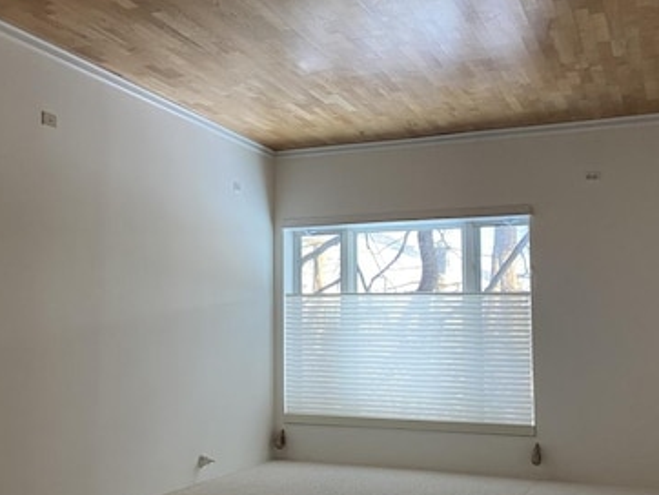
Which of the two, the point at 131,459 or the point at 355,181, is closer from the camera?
the point at 131,459

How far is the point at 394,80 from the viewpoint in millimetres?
5314

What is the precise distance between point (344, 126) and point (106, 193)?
84.6 inches

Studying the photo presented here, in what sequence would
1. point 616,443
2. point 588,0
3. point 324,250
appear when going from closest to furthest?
1. point 588,0
2. point 616,443
3. point 324,250

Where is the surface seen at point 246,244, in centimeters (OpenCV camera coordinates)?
(-66, -2, 681)

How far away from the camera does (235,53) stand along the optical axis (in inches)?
185

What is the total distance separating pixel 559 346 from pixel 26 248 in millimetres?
3956

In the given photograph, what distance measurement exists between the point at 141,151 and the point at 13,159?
1.18 meters

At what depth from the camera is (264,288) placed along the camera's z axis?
7112 mm

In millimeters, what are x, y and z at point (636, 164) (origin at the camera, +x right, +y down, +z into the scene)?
(2213, -599, 6416)

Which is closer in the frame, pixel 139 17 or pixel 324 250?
pixel 139 17

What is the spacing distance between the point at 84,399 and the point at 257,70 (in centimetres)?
214

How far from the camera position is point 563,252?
6.53 metres

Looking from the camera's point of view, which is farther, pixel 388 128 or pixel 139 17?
pixel 388 128

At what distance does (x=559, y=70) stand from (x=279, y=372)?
3.39 metres

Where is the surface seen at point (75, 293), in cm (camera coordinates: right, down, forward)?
(-142, 26, 472)

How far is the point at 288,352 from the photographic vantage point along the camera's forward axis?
7.21 metres

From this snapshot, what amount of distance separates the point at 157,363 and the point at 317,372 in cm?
197

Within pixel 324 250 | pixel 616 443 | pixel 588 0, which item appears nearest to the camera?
pixel 588 0

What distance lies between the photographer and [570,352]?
6.44 meters

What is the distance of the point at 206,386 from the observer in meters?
6.05

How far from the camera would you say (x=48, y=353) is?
14.7ft

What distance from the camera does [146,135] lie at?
5.46 m
